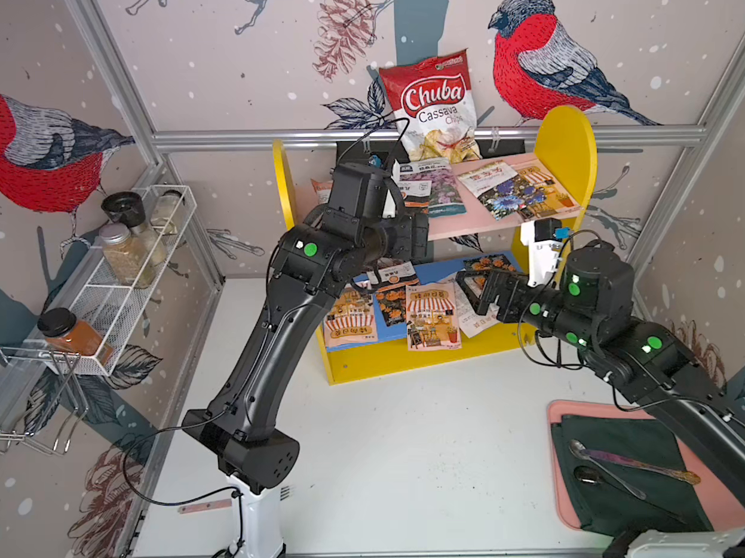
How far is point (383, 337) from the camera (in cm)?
93.0
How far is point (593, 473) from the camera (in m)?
0.870
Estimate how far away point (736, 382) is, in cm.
90.0
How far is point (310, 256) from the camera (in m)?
0.474
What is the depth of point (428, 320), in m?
0.942
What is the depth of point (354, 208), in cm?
49.9
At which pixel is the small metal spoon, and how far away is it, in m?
(638, 495), 0.838 m
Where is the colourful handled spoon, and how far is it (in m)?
(578, 447), 0.892 m
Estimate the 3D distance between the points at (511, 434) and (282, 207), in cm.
64.6
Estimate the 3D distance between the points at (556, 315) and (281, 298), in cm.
33.8
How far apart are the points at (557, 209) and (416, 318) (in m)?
0.360
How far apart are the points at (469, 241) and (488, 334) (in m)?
0.388
